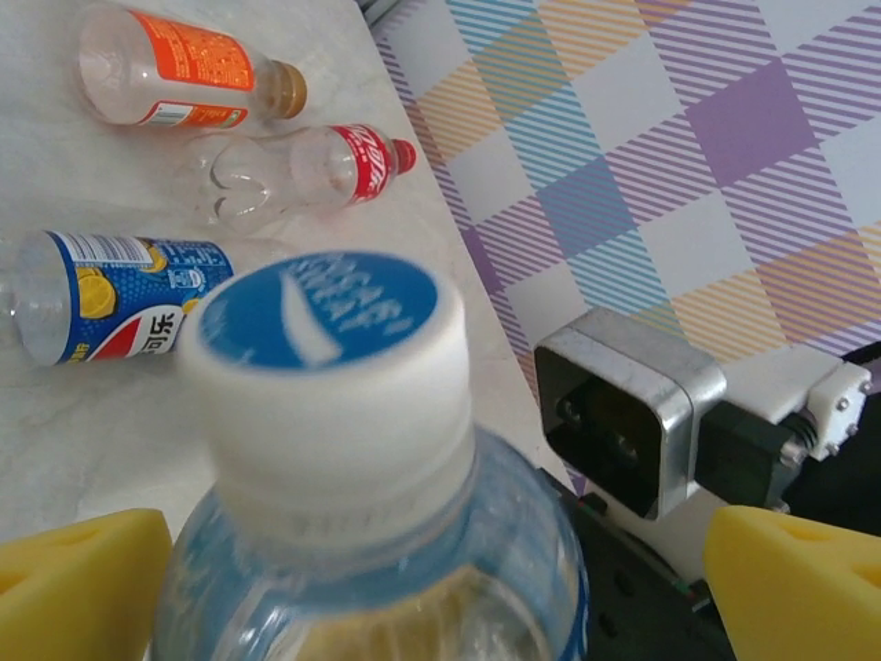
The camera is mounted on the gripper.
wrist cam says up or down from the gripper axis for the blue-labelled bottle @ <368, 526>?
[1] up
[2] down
1
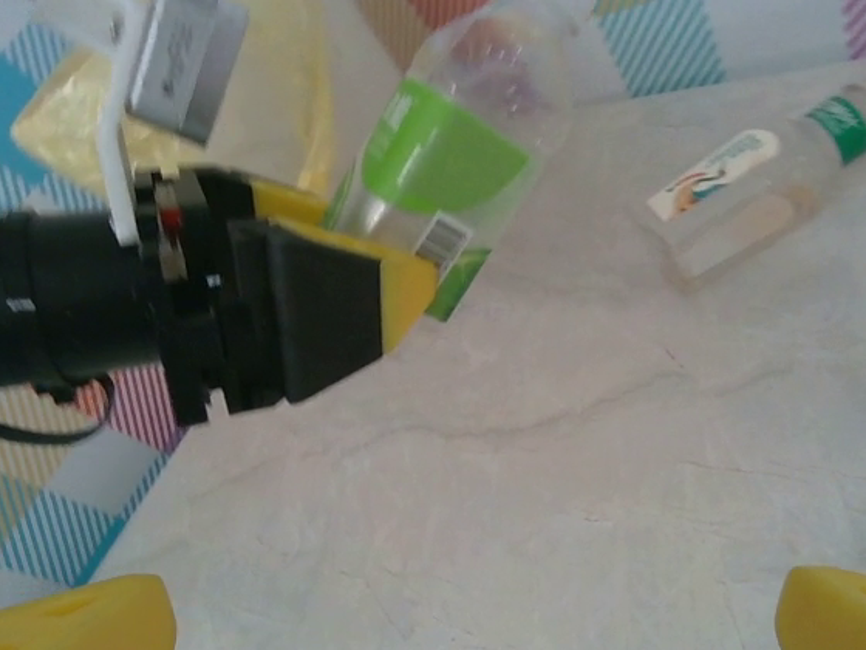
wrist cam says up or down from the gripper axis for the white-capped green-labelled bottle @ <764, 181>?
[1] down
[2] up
2
